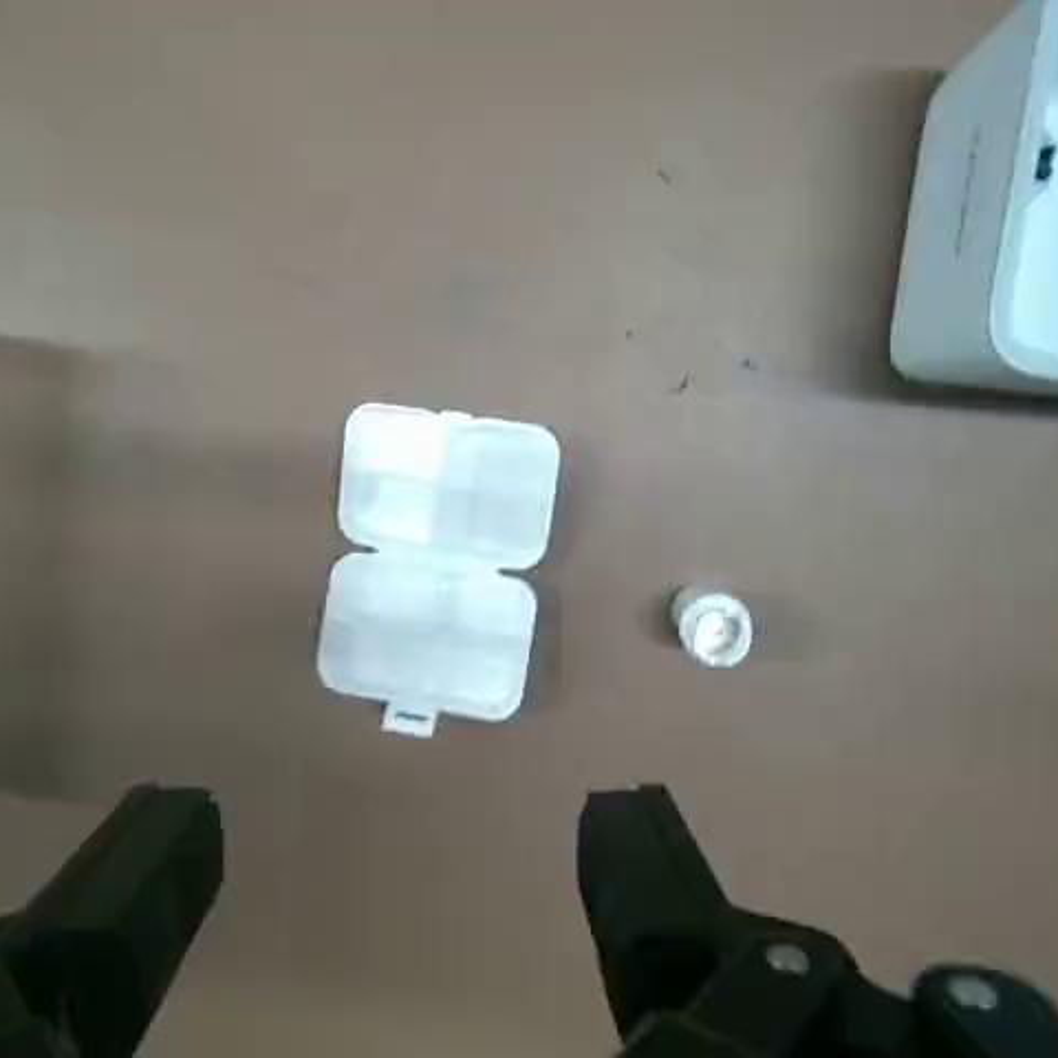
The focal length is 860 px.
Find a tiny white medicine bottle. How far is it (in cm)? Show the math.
Pixel: (713, 624)
Endpoints: (672, 622), (753, 634)
Apparent span = sqrt((753 - 672)**2 + (634 - 622)**2) = 82 px
Actual span ~ 3.8 cm
Distance = focal length * actual span / apparent span = 860 * 3.8 / 82 = 39.9 cm
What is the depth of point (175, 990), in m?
0.518
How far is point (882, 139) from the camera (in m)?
0.406
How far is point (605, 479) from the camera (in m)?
0.444
